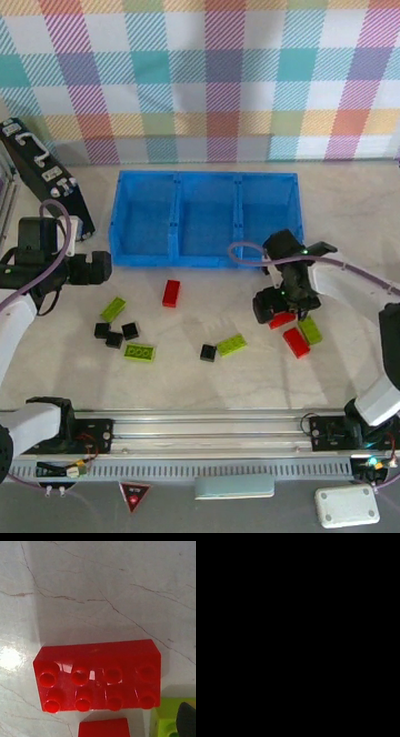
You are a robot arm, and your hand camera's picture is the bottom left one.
Prompt: Is the green brick at (168, 732) sitting left or right of the fingertips?
Response: right

Prompt: how much to move the arm left or right and up or down so it lines up with the red eight-stud brick at (97, 675)
(Unit: cm)
Response: right 0.6 centimeters / up 0.3 centimeters

